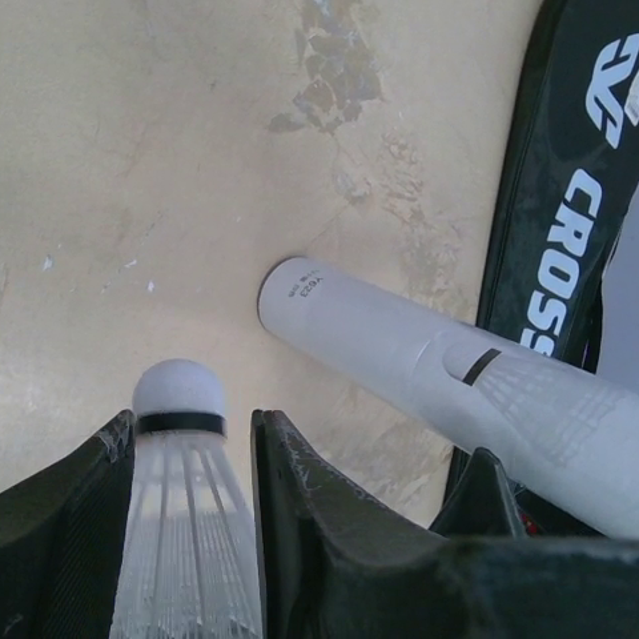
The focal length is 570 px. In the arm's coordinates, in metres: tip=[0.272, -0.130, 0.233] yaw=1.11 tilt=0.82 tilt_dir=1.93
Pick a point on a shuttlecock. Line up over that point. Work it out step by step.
Shuttlecock: at (175, 478)
Where the gripper would land: (185, 408)
Offset right in the image: about -0.005 m
Offset up in the image: about -0.020 m
Image right, in the arm's axes = (cos(yaw), sin(yaw)) = (cos(1.11), sin(1.11)) = (0.445, 0.896)
Image up, in the arm's axes = (-sin(yaw), cos(yaw)) = (-0.896, 0.445)
Move = offset right * image right + offset up * image up = -0.005 * (0.445, 0.896) + (-0.020) * (-0.896, 0.445) = (0.016, -0.013) m
New position = tip + move = (0.272, -0.130) + (0.016, -0.013) = (0.288, -0.143) m
Distance to move = sqrt(0.016^2 + (-0.013)^2) = 0.021 m
Lined up before moving (within 0.02 m)? 0.021 >= 0.02, so no
